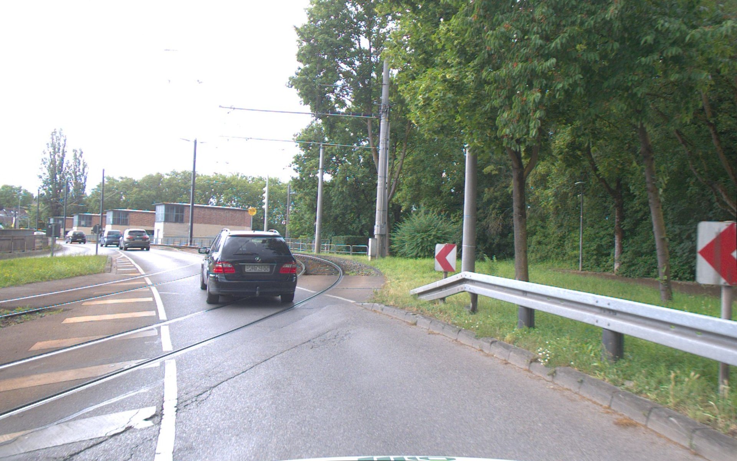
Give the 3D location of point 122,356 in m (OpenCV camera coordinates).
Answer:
(-2.99, 1.46, 7.35)

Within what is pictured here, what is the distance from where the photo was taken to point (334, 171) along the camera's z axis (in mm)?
58450

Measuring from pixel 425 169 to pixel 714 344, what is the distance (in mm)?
31617

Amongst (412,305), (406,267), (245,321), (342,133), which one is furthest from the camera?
(342,133)

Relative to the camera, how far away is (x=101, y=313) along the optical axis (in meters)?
10.9

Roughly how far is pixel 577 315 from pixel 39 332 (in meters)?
7.41

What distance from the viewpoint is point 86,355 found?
743 cm

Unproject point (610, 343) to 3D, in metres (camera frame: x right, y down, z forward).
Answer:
(2.35, 1.11, 6.19)

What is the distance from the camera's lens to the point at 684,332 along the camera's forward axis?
198 inches

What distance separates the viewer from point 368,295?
1429 cm

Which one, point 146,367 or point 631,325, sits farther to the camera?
point 146,367

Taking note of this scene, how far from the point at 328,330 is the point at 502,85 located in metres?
4.72

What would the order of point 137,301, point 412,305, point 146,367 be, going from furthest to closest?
point 137,301 > point 412,305 > point 146,367

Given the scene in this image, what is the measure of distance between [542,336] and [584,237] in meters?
23.1

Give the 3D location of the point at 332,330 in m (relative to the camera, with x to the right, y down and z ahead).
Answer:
(-0.64, 1.50, 9.38)

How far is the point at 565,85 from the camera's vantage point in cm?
905

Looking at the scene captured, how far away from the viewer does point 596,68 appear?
10725mm

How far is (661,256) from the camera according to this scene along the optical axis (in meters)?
23.9

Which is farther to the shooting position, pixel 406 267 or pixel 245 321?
pixel 406 267

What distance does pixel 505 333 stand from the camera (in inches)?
311

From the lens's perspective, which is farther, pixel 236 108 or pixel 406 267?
pixel 236 108

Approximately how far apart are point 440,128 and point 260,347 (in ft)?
31.5

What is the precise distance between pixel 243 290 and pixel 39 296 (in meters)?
5.22
